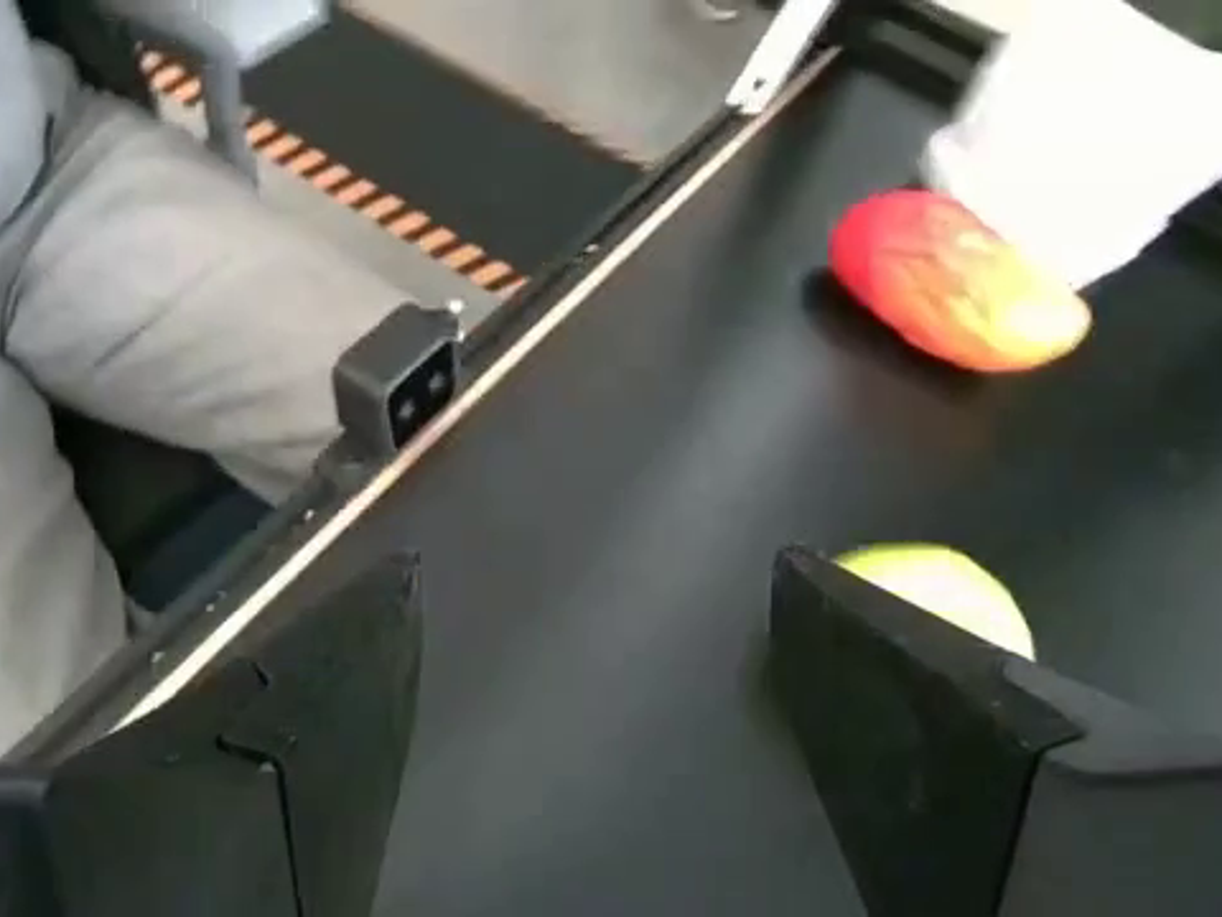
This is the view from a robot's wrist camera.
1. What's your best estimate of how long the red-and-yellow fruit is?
11.4 cm
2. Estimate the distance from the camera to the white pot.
36.3 cm
